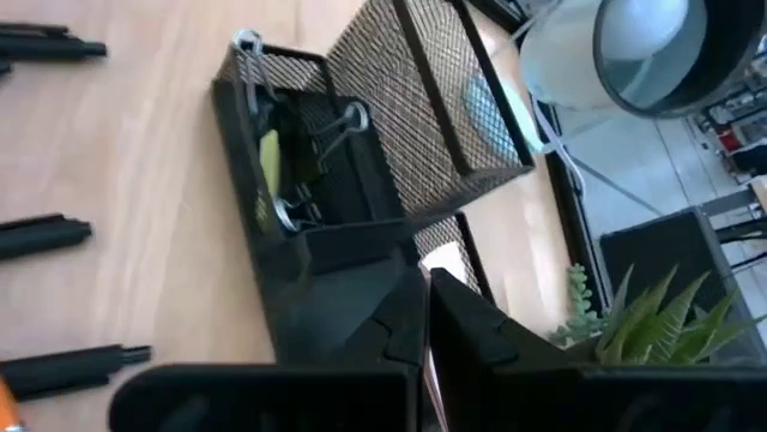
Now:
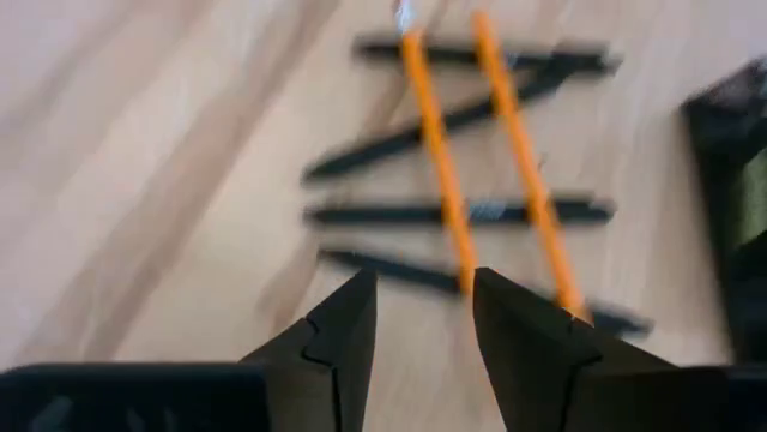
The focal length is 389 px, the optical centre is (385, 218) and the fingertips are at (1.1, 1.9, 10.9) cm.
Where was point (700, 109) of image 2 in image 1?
[221, 90]
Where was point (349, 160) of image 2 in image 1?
out of view
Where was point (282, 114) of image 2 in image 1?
out of view
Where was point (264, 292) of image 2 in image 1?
out of view
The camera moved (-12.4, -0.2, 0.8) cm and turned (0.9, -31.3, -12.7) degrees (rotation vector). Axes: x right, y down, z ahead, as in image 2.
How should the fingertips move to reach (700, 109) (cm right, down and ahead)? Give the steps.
In image 1: (221, 90)
Lens distortion: small
With the camera's turn undone = (221, 90) rotated by (-0.9, 31.3, 12.7) degrees = (471, 95)
Parallax in x = 471 - 700 = -229 px
Pixels from centre = 471 - 385 = 86 px
Depth = (focal length * move right - pixels from centre * move ahead) / parallax = (389 * (-12.4) - 86 * 0.8) / (-229) = (-4823.6 - 68.8) / (-229) = -4892.4 / (-229) = 21.4 cm
Right of the camera ≈ 17.6 cm
Down from the camera ≈ -6.1 cm
Offset = (right, down, depth) - fingertips = (17.6, -6.1, 21.4) - (1.1, 1.9, 10.9) = (16.5, -8.0, 10.5) cm
Is that point where the fingertips would close? no
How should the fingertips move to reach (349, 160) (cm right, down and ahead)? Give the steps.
In image 1: out of view, so can't triangulate
Depth by eye ≈ 15.5 cm
Right of the camera = (x - centre x) * depth / focal length = (349 - 385) * 15.5 / 389 = -1.4 cm
Down from the camera = (y - centre y) * depth / focal length = (160 - 218) * 15.5 / 389 = -2.3 cm
Offset = (right, down, depth) - fingertips = (-1.4, -2.3, 15.5) - (1.1, 1.9, 10.9) = (-2.5, -4.2, 4.6) cm
Is that point where the fingertips would close? no
